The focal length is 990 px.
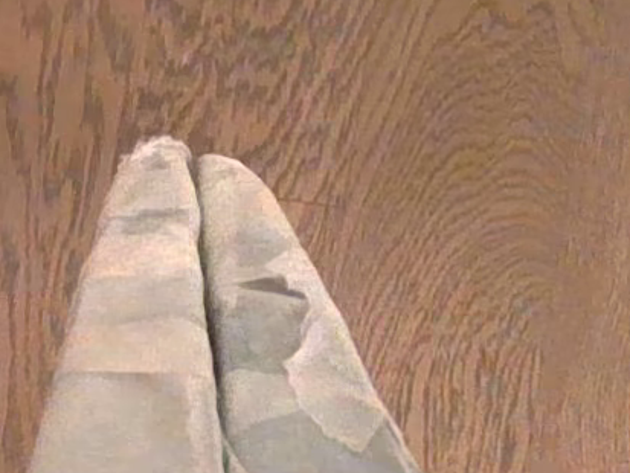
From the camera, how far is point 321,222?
22.72 inches

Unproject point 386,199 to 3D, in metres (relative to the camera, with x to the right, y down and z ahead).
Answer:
(0.037, -0.022, 0.588)

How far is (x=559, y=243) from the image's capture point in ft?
2.02

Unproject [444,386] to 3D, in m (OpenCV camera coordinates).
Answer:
(0.071, 0.087, 0.603)

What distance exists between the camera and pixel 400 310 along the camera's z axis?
0.59 meters

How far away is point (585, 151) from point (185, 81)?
23.7 cm

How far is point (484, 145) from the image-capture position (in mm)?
601

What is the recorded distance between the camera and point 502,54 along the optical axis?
601mm

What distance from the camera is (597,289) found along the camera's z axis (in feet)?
2.05

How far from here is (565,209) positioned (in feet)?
2.02

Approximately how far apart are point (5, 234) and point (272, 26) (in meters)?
0.19

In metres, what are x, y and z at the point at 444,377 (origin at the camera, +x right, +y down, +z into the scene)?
(0.071, 0.082, 0.602)

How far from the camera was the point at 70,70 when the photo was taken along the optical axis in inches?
21.24

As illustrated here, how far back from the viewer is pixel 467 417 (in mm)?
608
